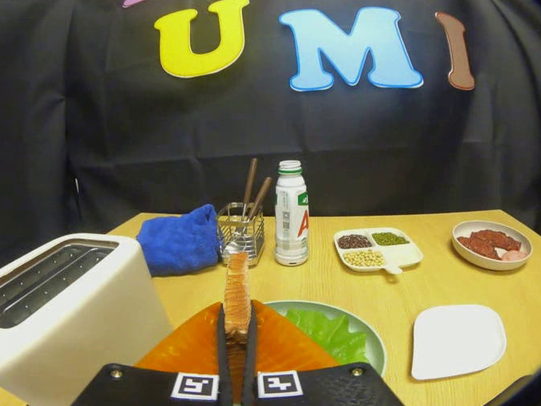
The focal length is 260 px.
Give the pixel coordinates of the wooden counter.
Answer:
[528,294]

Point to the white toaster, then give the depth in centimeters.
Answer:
(59, 310), 10.6 centimeters

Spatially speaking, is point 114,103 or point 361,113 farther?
point 114,103

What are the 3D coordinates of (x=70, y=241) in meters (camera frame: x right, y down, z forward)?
(-0.200, 0.045, 0.206)

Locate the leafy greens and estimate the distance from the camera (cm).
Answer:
(332, 333), 25.8 cm

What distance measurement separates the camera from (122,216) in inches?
31.57

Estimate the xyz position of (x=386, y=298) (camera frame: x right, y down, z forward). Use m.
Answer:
(0.177, 0.162, 0.342)

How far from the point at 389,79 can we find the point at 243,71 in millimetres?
378

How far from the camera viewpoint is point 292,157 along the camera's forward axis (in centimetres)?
65.4

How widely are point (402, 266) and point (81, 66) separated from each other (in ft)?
3.825

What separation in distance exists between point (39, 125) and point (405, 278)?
3.768 ft

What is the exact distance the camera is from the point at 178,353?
8.2 cm

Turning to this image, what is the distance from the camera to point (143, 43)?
606 mm

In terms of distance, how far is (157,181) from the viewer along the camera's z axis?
0.737 meters

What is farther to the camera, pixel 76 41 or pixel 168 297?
pixel 76 41

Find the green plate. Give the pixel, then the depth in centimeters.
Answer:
(372,339), 22.9 centimeters

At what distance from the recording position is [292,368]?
0.077 metres

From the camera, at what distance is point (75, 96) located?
680mm

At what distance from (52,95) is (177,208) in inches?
27.83

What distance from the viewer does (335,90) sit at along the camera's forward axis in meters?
0.583

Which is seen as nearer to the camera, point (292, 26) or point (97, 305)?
point (97, 305)

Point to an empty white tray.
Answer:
(456, 341)
